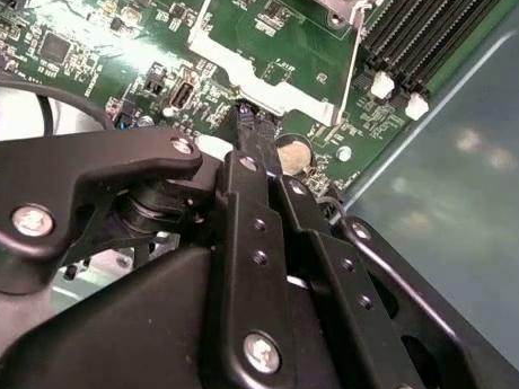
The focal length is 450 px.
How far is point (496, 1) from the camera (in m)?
0.186
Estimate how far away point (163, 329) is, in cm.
6.9
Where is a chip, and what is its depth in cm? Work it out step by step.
Location: (54, 50)
Endpoints: (43, 43), (67, 55)
Size in the image = √((67 − 43)² + (55 − 43)²) = 27 px
Actual size ≈ 1.1 cm
Distance = focal length × actual size / size in the image = 450 × 1.1 / 27 = 18.3 cm
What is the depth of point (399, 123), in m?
0.220
